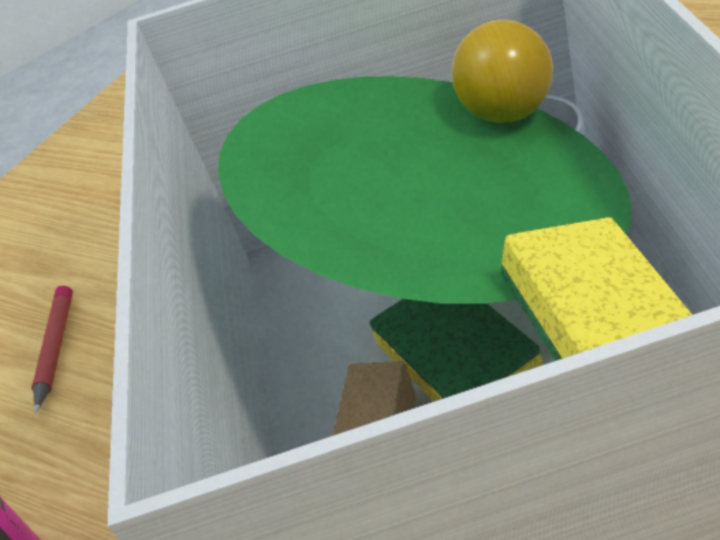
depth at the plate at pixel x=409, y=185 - 21.7 inches
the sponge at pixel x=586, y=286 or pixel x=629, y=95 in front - the sponge at pixel x=586, y=286
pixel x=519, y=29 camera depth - 22.4 inches
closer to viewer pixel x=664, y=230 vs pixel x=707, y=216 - pixel x=707, y=216
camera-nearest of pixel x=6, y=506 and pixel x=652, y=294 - pixel x=652, y=294
